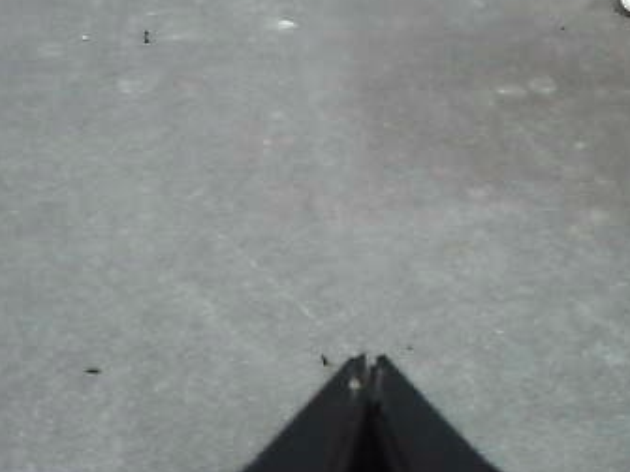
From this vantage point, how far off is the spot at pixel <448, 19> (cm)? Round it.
about 49 centimetres
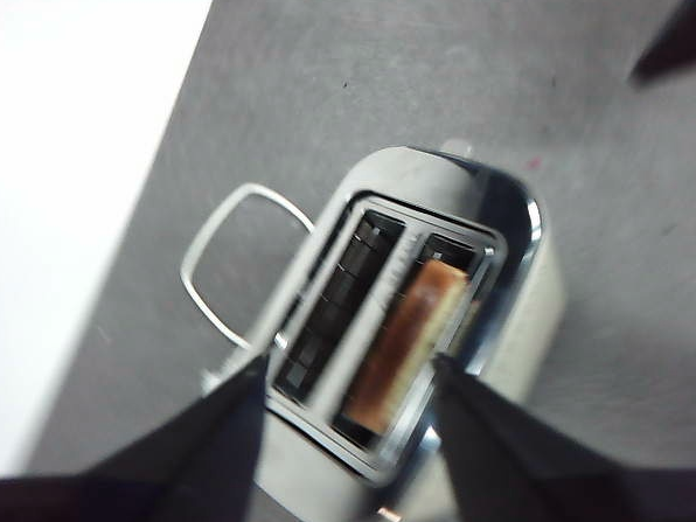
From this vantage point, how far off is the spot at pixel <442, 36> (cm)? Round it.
about 62 centimetres
